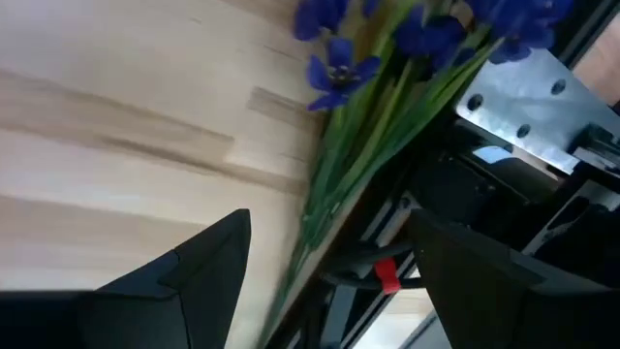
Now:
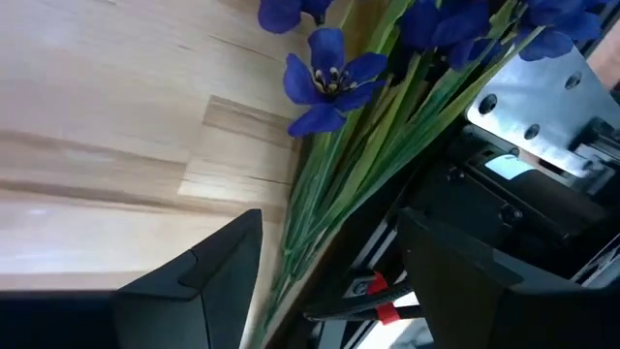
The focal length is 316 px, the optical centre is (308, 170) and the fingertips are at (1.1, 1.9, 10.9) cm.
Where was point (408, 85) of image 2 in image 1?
[403, 84]
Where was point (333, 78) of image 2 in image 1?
[343, 72]
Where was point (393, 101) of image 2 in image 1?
[393, 95]
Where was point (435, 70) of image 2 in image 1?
[426, 73]
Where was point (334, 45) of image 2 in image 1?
[345, 50]
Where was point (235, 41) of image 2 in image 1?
[271, 45]
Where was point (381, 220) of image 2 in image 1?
[385, 197]
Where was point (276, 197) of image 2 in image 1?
[299, 173]
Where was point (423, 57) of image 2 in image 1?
[415, 63]
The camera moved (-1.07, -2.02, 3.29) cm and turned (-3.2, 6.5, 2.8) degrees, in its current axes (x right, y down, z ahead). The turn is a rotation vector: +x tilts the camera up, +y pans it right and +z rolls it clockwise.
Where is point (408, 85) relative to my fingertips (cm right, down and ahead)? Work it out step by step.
Same point in image 1: (403, 84)
Lens distortion: small
With the camera's turn undone = (403, 84) rotated by (3.2, -6.5, -2.8) degrees = (362, 64)
Parallax in x = 362 - 408 = -46 px
Pixels from centre = 362 - 308 = 54 px
Depth = (focal length * move right - pixels from centre * move ahead) / parallax = (316 * (-1.07) - 54 * 3.29) / (-46) = (-338.12 - 177.66) / (-46) = -515.78 / (-46) = 11.2 cm
Right of the camera = (x - centre x) * depth / focal length = (408 - 308) * 11.2 / 316 = 3.5 cm
Down from the camera = (y - centre y) * depth / focal length = (85 - 170) * 11.2 / 316 = -3.0 cm
Offset = (right, down, depth) - fingertips = (3.5, -3.0, 11.2) - (1.1, 1.9, 10.9) = (2.4, -4.9, 0.3) cm
Between the fingers? no
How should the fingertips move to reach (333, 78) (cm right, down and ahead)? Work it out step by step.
Same point in image 1: (343, 72)
Lens distortion: small
With the camera's turn undone = (343, 72) rotated by (3.2, -6.5, -2.8) degrees = (302, 52)
Parallax in x = 302 - 333 = -31 px
Pixels from centre = 302 - 308 = -6 px
Depth = (focal length * move right - pixels from centre * move ahead) / parallax = (316 * (-1.07) - (-6) * 3.29) / (-31) = (-338.12 - (-19.74)) / (-31) = -318.38 / (-31) = 10.3 cm
Right of the camera = (x - centre x) * depth / focal length = (333 - 308) * 10.3 / 316 = 0.8 cm
Down from the camera = (y - centre y) * depth / focal length = (78 - 170) * 10.3 / 316 = -3.0 cm
Offset = (right, down, depth) - fingertips = (0.8, -3.0, 10.3) - (1.1, 1.9, 10.9) = (-0.3, -4.9, -0.6) cm
Between the fingers? no
